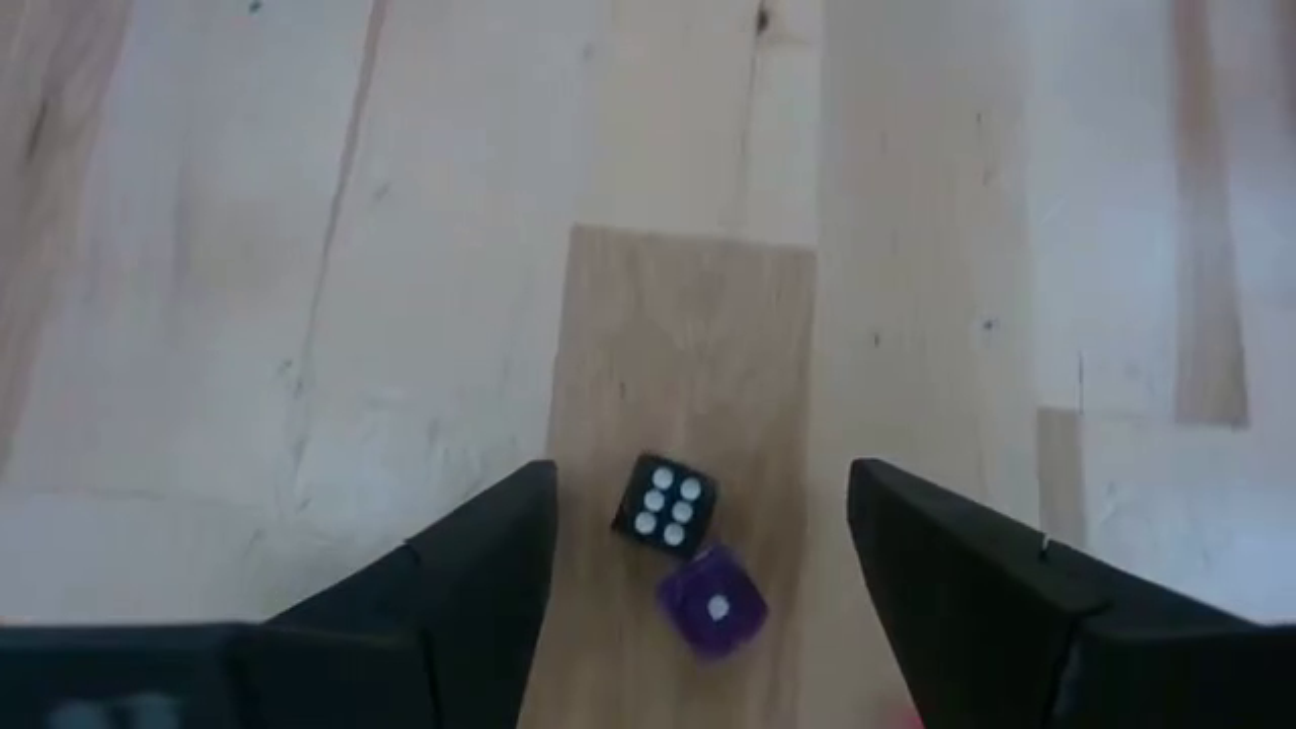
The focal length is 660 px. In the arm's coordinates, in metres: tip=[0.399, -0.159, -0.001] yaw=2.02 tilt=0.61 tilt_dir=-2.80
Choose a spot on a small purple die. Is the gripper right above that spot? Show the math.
Small purple die: pixel (709, 596)
Spot straight below the gripper: (713, 485)
Gap right in the image ≈ -0.002 m
Gap up in the image ≈ -0.017 m
Image right, in the arm's axes = (cos(yaw), sin(yaw)) = (cos(2.02), sin(2.02)) = (-0.434, 0.901)
Image up, in the arm's axes = (-sin(yaw), cos(yaw)) = (-0.901, -0.434)
Move = gap right × image right + gap up × image up = -0.002 × (-0.434, 0.901) + (-0.017) × (-0.901, -0.434) = (0.016, 0.006) m
Target = tip + move = (0.399, -0.159) + (0.016, 0.006) = (0.415, -0.153) m
Length of the move = √(0.016² + 0.006²) = 0.017 m
Lined up (within 0.02 m)? 0.017 < 0.02, so yes
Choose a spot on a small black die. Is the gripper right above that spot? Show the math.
Small black die: pixel (669, 503)
Spot straight below the gripper: (713, 485)
Gap right in the image ≈ -0.008 m
Gap up in the image ≈ -0.003 m
Image right, in the arm's axes = (cos(yaw), sin(yaw)) = (cos(2.02), sin(2.02)) = (-0.434, 0.901)
Image up, in the arm's axes = (-sin(yaw), cos(yaw)) = (-0.901, -0.434)
Move = gap right × image right + gap up × image up = -0.008 × (-0.434, 0.901) + (-0.003) × (-0.901, -0.434) = (0.006, -0.006) m
Target = tip + move = (0.399, -0.159) + (0.006, -0.006) = (0.405, -0.165) m
Length of the move = √(0.006² + (-0.006)²) = 0.008 m
Lined up (within 0.02 m)? 0.008 < 0.02, so yes
